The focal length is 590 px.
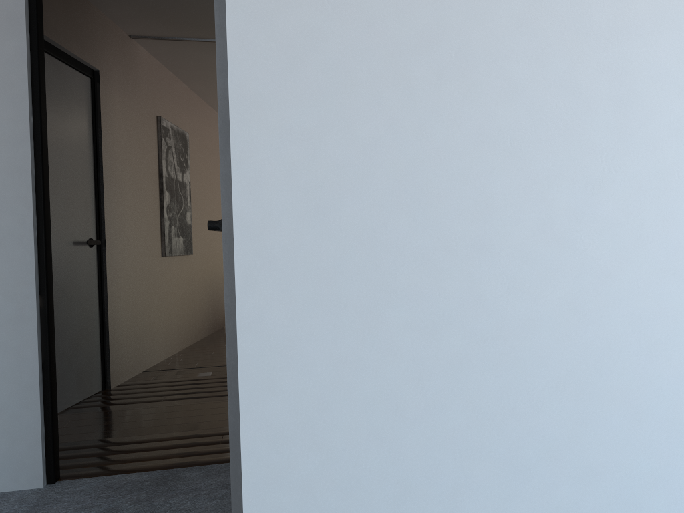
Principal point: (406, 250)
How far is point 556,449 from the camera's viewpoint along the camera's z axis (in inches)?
40.4

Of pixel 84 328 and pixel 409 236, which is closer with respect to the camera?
pixel 409 236

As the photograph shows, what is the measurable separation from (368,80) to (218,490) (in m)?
1.79

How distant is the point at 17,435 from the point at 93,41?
2617 mm

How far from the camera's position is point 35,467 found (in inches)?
88.8

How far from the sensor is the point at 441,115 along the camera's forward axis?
101 centimetres

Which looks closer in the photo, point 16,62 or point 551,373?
point 551,373

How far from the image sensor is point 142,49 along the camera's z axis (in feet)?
15.1

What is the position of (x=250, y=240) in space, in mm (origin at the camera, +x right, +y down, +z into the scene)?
(-263, -18, 987)

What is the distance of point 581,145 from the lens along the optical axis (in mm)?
1024

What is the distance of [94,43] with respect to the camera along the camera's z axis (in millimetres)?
3788

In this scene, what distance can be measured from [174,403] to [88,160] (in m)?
1.64

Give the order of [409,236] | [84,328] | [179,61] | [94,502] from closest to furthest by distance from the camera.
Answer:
[409,236]
[94,502]
[84,328]
[179,61]

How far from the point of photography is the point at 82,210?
12.0ft

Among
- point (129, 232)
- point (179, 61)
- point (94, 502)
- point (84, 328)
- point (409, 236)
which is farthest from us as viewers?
point (179, 61)

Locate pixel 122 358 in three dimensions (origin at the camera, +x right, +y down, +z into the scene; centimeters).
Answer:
(-196, 74, 406)

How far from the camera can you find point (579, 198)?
102 centimetres

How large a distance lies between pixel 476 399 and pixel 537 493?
0.20 m

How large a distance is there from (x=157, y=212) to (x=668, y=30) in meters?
4.54

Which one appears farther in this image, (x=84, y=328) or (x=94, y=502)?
(x=84, y=328)

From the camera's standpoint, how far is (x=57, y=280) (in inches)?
132

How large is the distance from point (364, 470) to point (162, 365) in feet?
13.5

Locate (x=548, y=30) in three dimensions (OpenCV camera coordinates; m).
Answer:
(0.25, -0.38, 1.02)
